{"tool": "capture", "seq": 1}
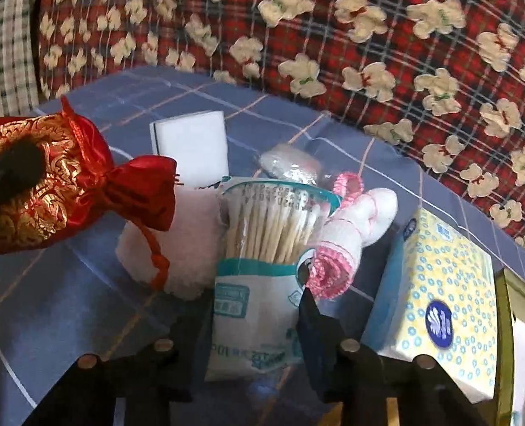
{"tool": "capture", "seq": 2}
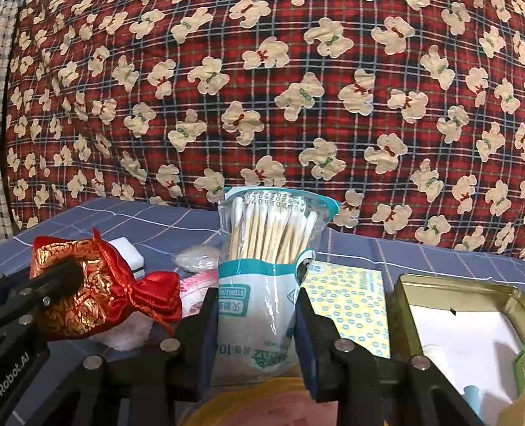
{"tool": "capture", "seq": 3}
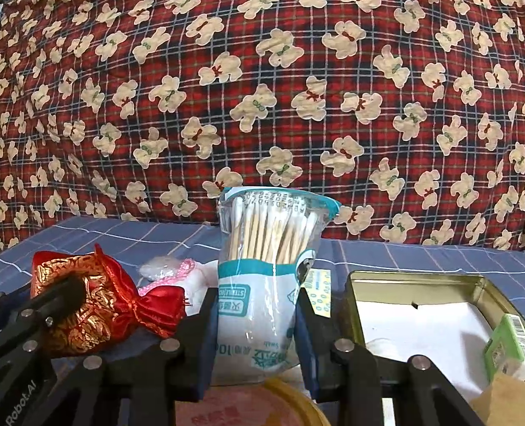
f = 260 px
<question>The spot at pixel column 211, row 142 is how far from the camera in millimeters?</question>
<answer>437 mm</answer>
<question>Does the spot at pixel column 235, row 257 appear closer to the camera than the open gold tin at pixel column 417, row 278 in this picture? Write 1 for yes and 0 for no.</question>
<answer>1</answer>
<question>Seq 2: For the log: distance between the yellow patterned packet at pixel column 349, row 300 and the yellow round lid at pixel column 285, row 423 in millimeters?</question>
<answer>114 mm</answer>
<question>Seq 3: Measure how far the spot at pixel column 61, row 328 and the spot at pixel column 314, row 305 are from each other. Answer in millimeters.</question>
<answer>179 mm</answer>
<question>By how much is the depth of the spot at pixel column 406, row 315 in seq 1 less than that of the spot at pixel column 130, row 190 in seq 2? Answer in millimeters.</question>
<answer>439 mm</answer>
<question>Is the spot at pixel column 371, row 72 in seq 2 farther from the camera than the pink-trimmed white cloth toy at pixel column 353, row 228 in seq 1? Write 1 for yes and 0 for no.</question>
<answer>1</answer>
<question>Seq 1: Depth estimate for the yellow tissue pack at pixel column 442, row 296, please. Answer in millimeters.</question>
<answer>119 mm</answer>
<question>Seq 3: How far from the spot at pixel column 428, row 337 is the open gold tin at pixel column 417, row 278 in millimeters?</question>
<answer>69 mm</answer>
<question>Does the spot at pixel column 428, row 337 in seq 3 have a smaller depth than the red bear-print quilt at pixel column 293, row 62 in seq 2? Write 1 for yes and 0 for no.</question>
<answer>1</answer>
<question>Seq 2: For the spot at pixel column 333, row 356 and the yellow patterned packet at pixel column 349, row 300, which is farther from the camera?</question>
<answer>the yellow patterned packet at pixel column 349, row 300</answer>
